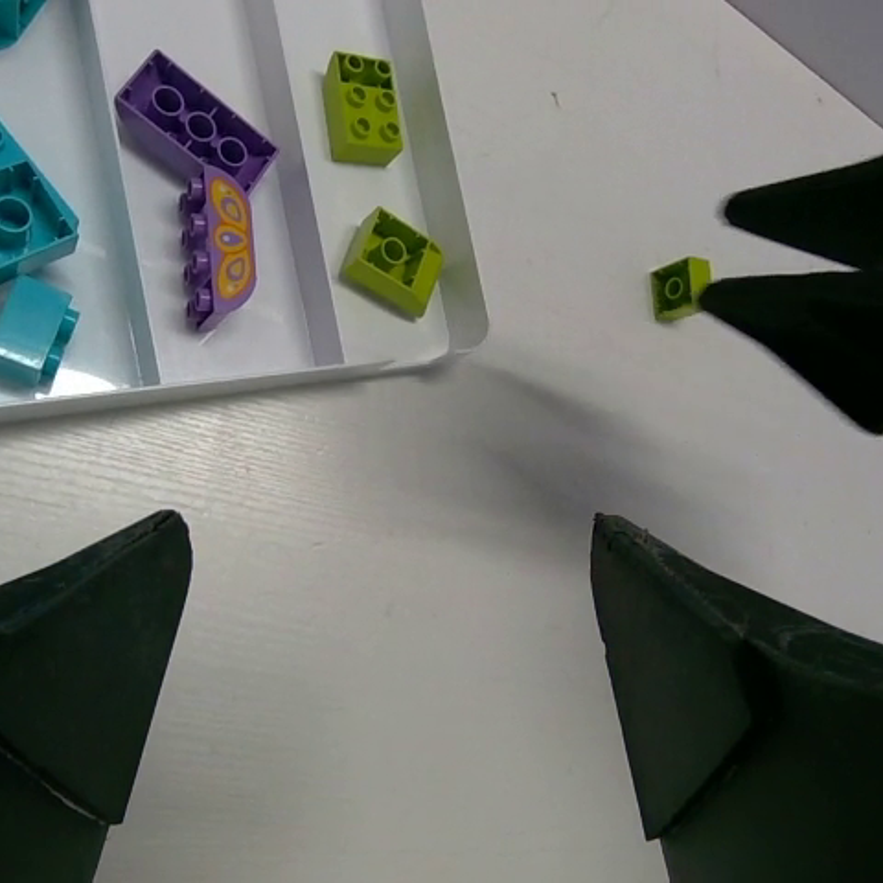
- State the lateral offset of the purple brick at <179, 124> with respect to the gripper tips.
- Left: 98 millimetres.
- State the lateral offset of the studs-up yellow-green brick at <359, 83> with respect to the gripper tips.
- Left: 24 millimetres.
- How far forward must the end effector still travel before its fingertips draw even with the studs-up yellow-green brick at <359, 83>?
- 288 millimetres.
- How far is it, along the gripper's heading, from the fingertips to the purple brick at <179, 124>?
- 225 millimetres.
